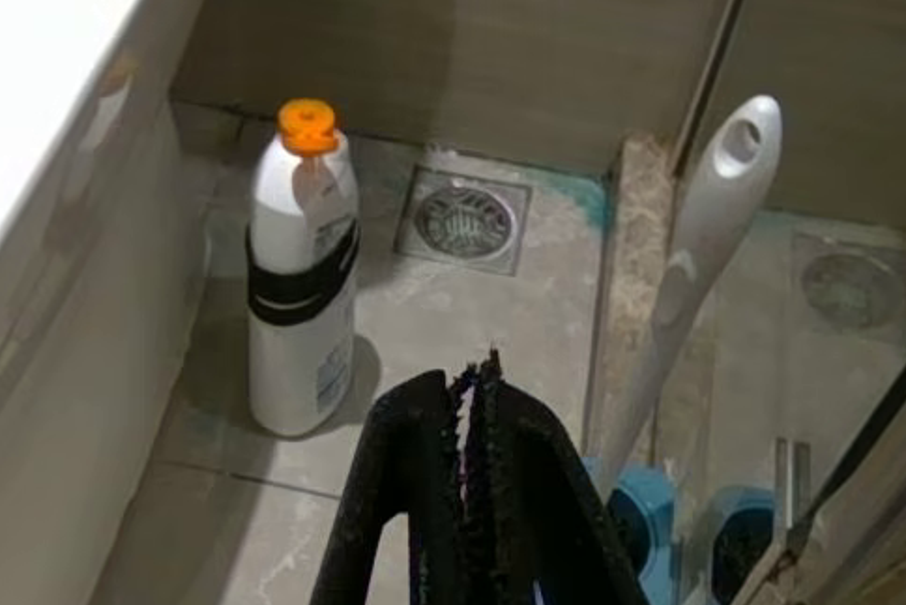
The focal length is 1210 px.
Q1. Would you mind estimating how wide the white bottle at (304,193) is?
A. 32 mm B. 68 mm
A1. B. 68 mm

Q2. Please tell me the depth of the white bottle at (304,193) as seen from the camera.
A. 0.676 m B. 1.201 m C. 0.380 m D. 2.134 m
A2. A. 0.676 m

